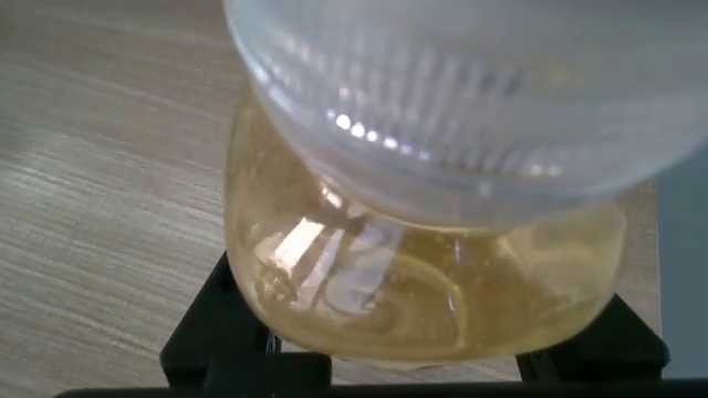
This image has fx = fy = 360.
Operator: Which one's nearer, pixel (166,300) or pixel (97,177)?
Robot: pixel (166,300)
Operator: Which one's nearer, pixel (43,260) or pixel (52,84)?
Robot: pixel (43,260)
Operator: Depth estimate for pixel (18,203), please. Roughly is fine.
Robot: approx. 22 cm
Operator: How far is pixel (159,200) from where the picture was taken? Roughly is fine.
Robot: approx. 22 cm
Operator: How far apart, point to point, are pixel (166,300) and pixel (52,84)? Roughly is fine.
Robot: approx. 20 cm
